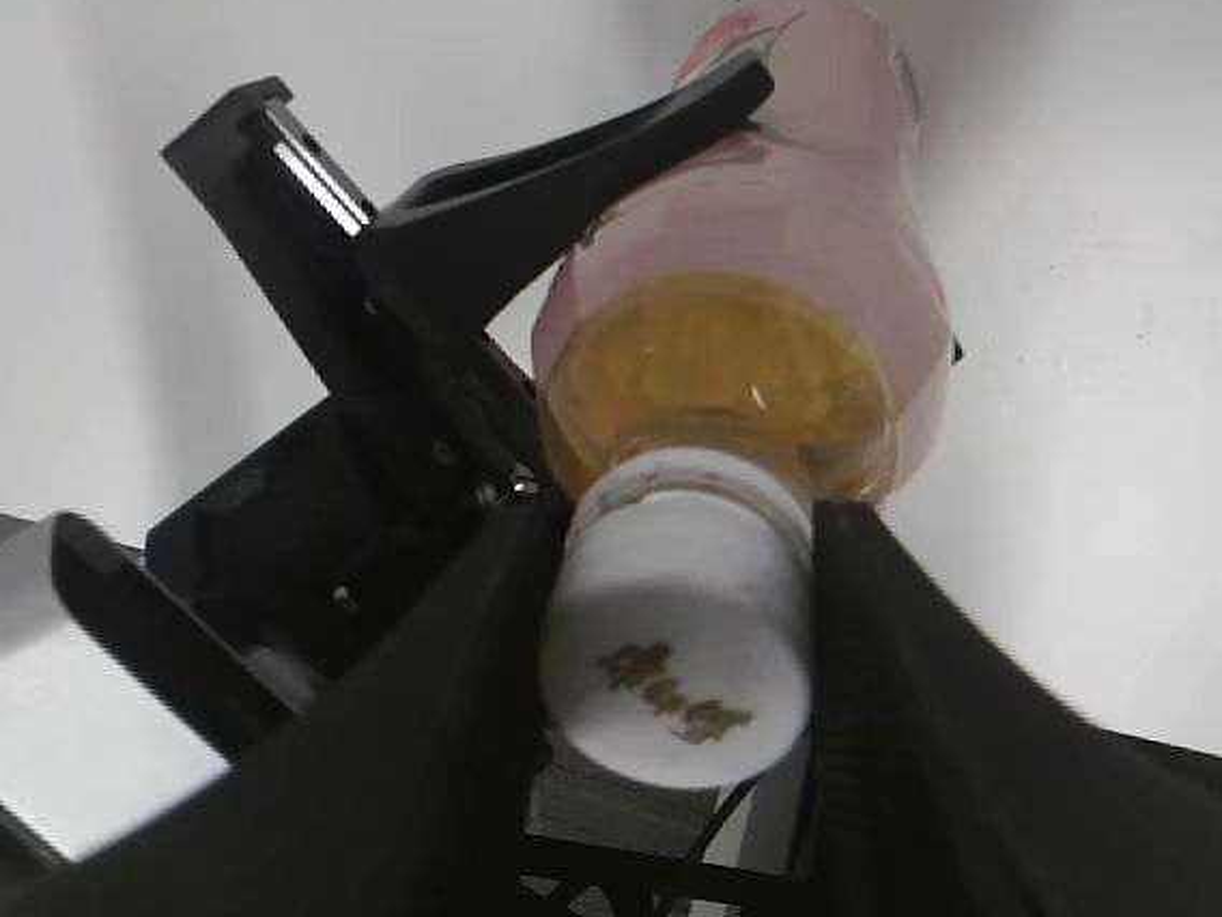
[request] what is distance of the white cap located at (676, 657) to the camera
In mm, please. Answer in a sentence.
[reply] The camera sees the white cap located at (676, 657) at a depth of 102 millimetres.
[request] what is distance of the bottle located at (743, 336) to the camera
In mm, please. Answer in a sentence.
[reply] The camera sees the bottle located at (743, 336) at a depth of 145 millimetres.
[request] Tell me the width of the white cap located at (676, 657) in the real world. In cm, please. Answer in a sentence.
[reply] A grasp on the white cap located at (676, 657) requires a jaw opening of about 2.6 centimetres.
